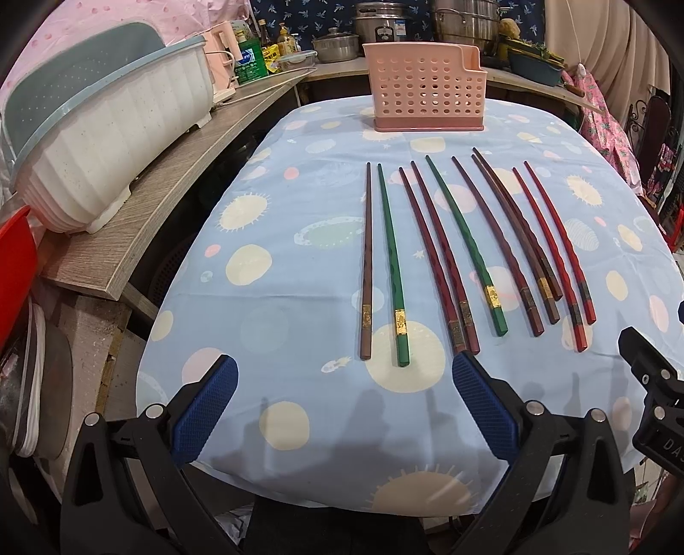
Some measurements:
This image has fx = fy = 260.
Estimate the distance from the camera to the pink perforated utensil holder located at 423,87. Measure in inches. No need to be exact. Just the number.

12

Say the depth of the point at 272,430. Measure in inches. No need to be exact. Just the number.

6

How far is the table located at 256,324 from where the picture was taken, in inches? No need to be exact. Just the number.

8

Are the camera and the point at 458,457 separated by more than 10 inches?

nope

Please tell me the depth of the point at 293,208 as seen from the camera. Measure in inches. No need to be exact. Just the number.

11

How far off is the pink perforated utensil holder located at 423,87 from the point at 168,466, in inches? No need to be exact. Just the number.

17

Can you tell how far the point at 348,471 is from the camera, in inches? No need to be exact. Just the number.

5

